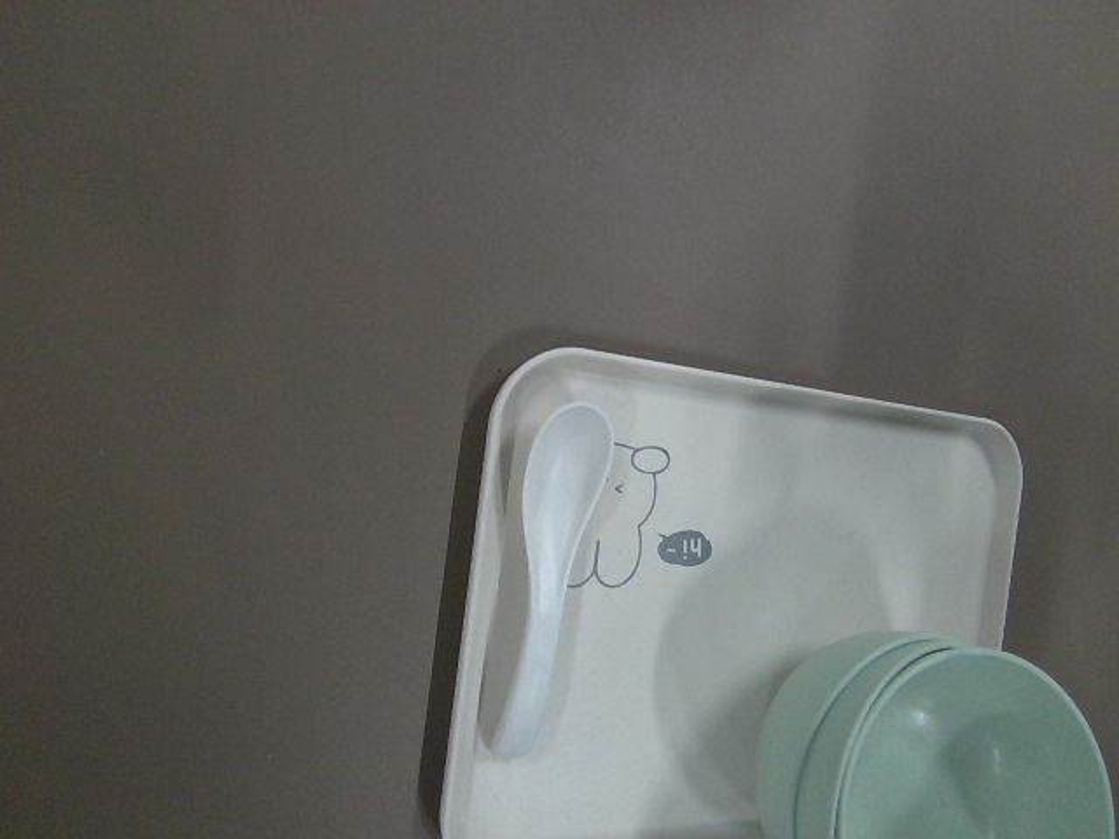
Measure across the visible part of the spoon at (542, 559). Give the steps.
Real size ≈ 14.3 cm
Edges: (493, 749), (584, 402)
Size in the image = √((584 - 493)² + (749 - 402)²) = 359 px
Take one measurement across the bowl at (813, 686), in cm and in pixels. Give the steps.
Real size ≈ 9.1 cm
Edges: (757, 805), (875, 633)
Size in the image = √((875 - 757)² + (805 - 633)²) = 209 px
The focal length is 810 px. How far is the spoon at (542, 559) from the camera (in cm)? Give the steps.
Distance from the camera = focal length · real size / size in the image = 810 · 14.3 / 359 = 32.3 cm
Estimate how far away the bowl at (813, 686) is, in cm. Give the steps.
Distance from the camera = focal length · real size / size in the image = 810 · 9.1 / 209 = 35.3 cm
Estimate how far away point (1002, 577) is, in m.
0.447
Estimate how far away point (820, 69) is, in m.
0.386
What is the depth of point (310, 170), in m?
0.294
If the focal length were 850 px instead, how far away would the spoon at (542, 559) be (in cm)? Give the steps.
Distance from the camera = focal length · real size / size in the image = 850 · 14.3 / 359 = 33.9 cm
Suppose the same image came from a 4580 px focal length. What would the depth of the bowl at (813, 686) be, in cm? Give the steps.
Distance from the camera = focal length · real size / size in the image = 4580 · 9.1 / 209 = 199.4 cm
